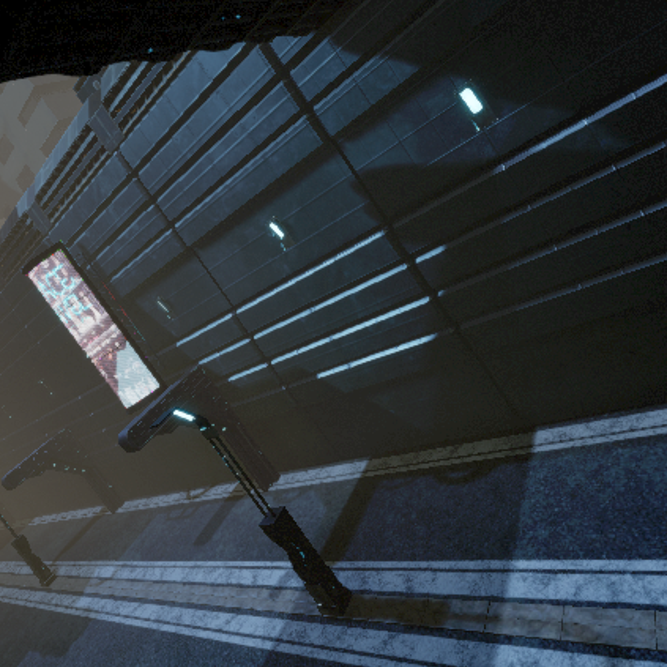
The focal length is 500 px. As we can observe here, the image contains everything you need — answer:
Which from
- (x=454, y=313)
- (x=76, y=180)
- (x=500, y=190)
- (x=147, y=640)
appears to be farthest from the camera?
(x=76, y=180)

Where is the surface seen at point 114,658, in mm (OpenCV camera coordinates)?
(-6279, 9046, 14971)

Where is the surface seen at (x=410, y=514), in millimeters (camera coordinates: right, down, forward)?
(1723, 4176, 12979)

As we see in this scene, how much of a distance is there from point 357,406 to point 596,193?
27.9 feet

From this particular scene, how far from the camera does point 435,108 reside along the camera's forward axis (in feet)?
32.4

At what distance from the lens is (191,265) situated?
50.0ft

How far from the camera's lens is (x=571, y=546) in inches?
391

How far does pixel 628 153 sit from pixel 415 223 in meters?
3.97

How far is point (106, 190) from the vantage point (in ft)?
48.5

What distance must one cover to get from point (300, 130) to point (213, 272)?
5.62m

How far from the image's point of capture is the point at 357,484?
15350 mm

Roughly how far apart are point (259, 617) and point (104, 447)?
1491 cm

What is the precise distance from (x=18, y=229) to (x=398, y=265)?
16.0 metres

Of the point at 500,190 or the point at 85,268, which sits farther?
the point at 85,268

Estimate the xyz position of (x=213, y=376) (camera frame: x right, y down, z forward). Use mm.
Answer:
(-4175, 1389, 17292)

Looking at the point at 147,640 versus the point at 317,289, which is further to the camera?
the point at 147,640

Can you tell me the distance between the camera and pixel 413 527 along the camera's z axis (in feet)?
41.2

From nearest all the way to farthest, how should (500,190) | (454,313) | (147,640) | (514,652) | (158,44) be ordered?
(158,44)
(514,652)
(500,190)
(454,313)
(147,640)

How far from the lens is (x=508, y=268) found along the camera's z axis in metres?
10.9

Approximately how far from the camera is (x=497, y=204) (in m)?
10.2

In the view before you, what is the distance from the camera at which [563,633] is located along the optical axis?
8.76 m

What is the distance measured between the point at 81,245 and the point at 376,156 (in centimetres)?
1157

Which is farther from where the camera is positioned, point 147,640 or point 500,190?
point 147,640
